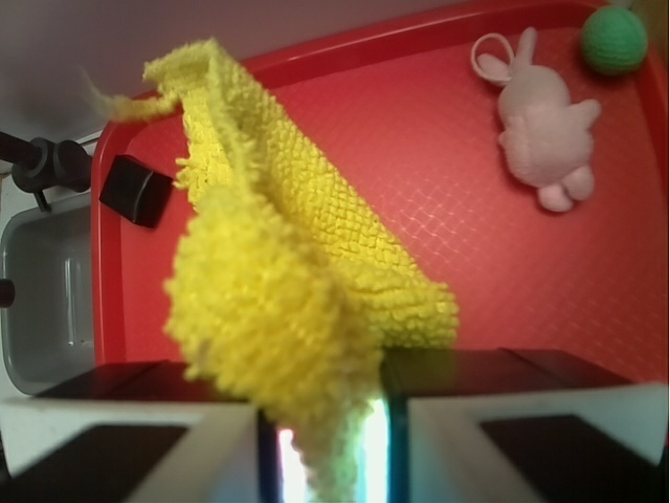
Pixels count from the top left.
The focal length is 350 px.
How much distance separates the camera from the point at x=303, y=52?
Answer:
22.9 cm
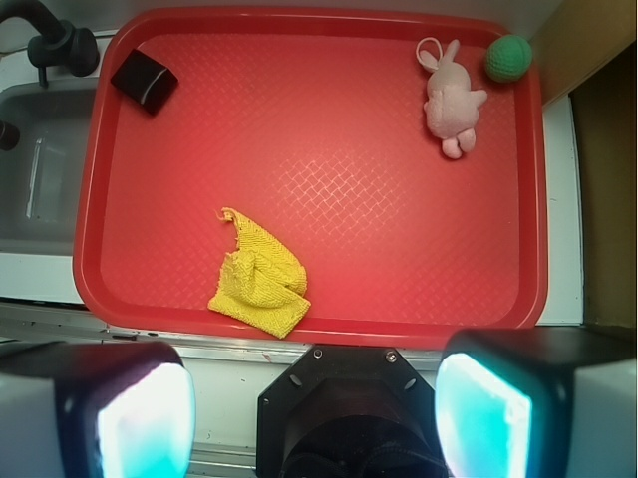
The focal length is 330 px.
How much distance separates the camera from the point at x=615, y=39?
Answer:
19.4 cm
